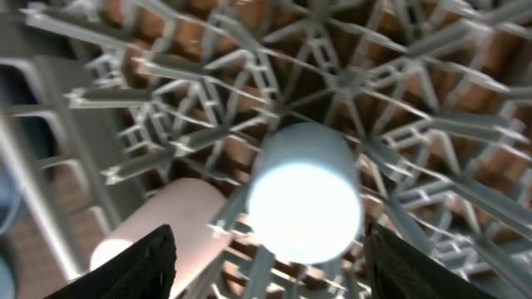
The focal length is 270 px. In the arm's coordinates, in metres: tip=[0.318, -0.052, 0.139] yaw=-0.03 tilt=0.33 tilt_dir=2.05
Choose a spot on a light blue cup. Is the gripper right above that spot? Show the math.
Light blue cup: at (304, 195)
Spot straight below the gripper: (278, 202)
Error right in the picture: about 0.014 m
Error up in the picture: about 0.005 m
Picture right, in the arm's axes = (cos(yaw), sin(yaw)) = (cos(-0.03), sin(-0.03)) = (1.000, -0.030)
Picture up, in the arm's axes = (-sin(yaw), cos(yaw)) = (0.030, 1.000)
Move = error right * picture right + error up * picture up = 0.014 * (1.000, -0.030) + 0.005 * (0.030, 1.000) = (0.014, 0.005) m
New position = tip + move = (0.318, -0.052) + (0.014, 0.005) = (0.332, -0.047) m
Distance to move = sqrt(0.014^2 + 0.005^2) = 0.015 m
Lined up (within 0.02 m)? 0.015 < 0.02, so yes
